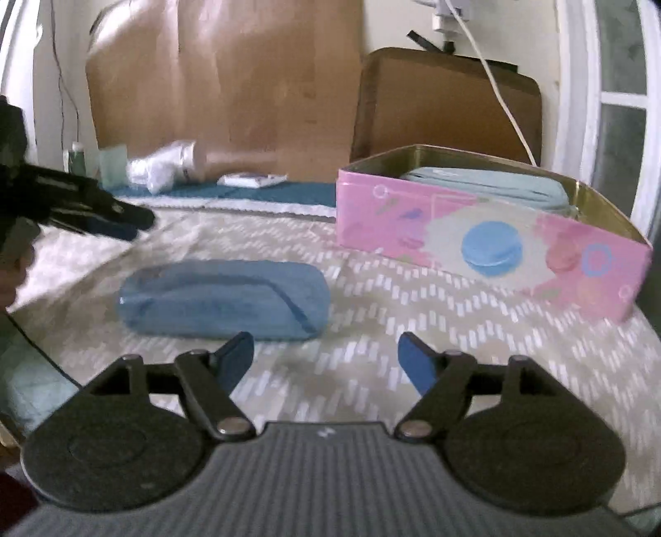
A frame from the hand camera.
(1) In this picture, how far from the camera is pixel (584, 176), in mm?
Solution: Pixel (584, 176) appears at a camera distance of 413 millimeters.
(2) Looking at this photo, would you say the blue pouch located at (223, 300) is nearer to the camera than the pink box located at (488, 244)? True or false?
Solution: True
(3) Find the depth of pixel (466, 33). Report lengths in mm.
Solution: Along the camera's viewing axis, pixel (466, 33) is 382 millimeters out.
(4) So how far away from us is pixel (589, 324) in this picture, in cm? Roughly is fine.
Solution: In camera coordinates, pixel (589, 324) has a depth of 15 centimeters.
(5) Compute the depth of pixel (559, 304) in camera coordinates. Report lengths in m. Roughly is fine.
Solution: Looking through the camera, pixel (559, 304) is about 0.18 meters away.
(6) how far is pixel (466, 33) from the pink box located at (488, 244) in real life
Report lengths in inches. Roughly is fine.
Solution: The Euclidean distance from the pink box located at (488, 244) to pixel (466, 33) measures 18 inches.
